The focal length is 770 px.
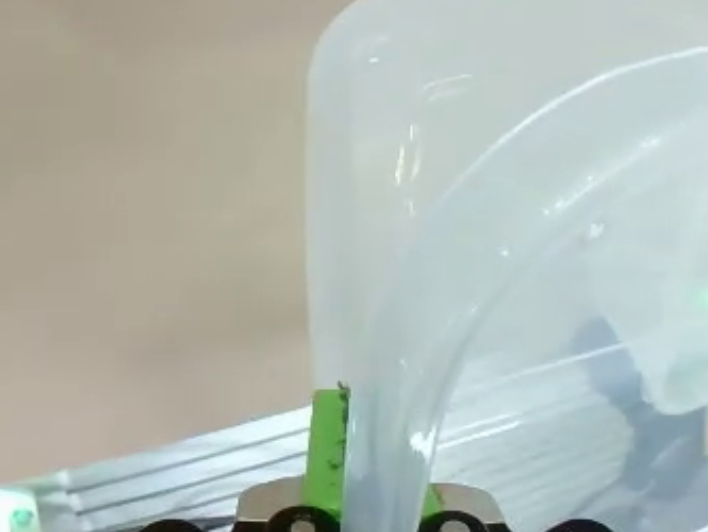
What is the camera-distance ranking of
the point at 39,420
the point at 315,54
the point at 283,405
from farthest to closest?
1. the point at 283,405
2. the point at 39,420
3. the point at 315,54

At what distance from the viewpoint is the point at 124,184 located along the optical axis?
336 mm

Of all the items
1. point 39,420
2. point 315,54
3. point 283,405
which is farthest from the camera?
point 283,405

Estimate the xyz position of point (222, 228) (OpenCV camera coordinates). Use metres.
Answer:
(-0.063, -0.018, 0.366)

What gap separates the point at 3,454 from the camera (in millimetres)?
392

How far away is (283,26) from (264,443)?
1.370 ft

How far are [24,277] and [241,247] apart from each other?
4.20 inches

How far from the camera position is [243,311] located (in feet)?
1.303

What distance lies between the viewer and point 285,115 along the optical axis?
0.347 metres

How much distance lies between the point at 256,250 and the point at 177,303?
1.89 inches

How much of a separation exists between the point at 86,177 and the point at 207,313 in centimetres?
9.9

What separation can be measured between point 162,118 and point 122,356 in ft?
0.431

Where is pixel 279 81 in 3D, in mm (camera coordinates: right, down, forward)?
(-33, -82, 337)

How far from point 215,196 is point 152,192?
0.100ft

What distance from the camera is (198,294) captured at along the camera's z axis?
1.251 feet

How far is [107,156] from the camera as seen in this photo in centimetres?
32.6

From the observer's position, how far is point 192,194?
1.153 ft

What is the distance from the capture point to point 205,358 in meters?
0.404

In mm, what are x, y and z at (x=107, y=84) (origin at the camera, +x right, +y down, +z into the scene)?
(-104, -77, 309)

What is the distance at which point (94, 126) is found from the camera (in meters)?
0.317

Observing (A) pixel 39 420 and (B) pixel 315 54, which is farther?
(A) pixel 39 420
